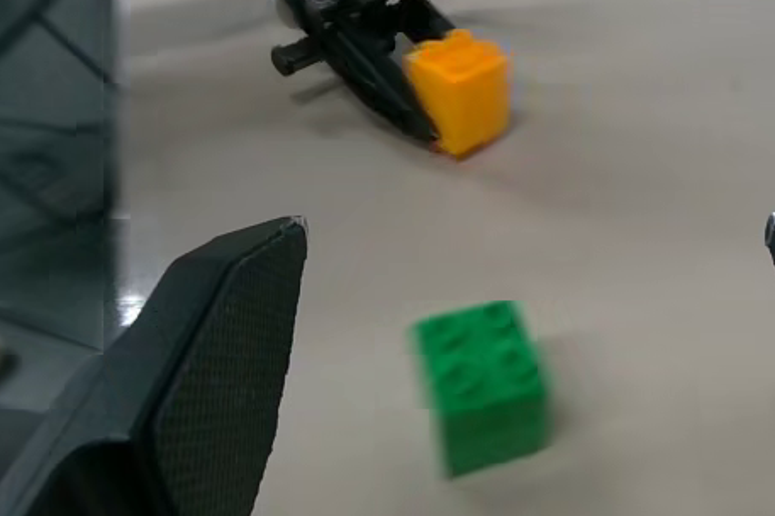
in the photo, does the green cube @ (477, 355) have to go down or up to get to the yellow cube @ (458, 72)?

up

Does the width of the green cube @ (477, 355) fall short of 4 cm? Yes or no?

yes

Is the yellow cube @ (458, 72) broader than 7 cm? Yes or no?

no

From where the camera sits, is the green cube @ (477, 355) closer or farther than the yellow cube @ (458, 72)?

closer

